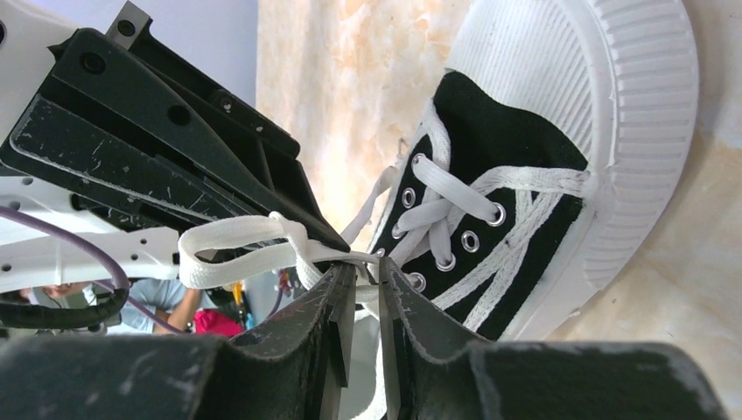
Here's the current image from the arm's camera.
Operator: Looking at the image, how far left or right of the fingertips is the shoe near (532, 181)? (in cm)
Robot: Close to 5.5 cm to the right.
